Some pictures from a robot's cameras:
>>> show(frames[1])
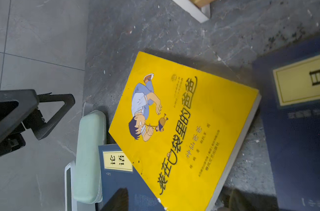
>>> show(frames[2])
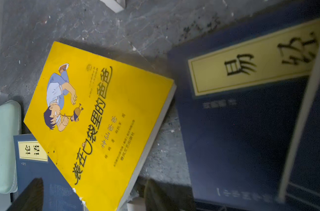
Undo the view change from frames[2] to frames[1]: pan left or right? right
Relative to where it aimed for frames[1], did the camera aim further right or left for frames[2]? right
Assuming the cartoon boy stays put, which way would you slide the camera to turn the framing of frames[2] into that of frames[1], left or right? left
